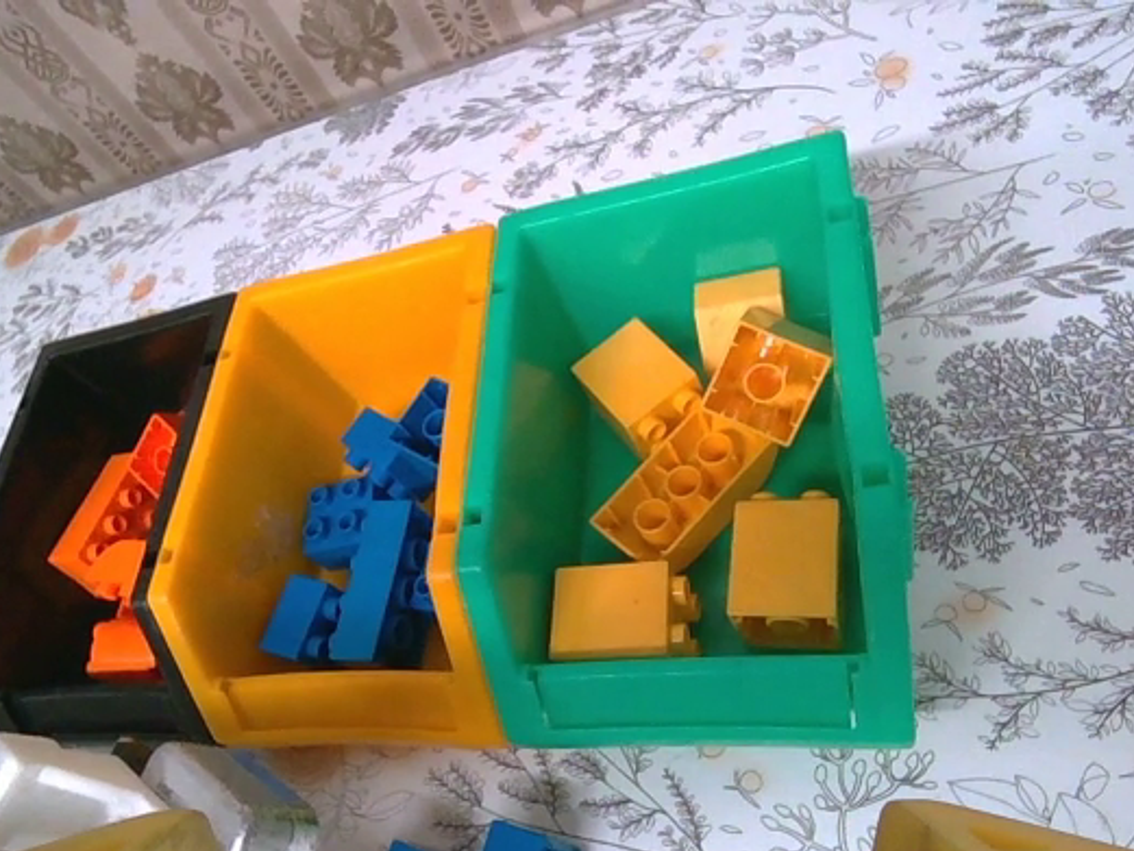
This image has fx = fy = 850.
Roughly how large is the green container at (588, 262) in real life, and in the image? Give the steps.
Actual span ≈ 18.2 cm
Edges: (680, 174), (686, 742)
Apparent span = √((686 - 680)² + (742 - 174)²) = 568 px
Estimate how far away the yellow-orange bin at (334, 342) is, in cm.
32.8
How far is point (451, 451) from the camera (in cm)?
27.0
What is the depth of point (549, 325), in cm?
31.2
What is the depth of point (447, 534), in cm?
26.0
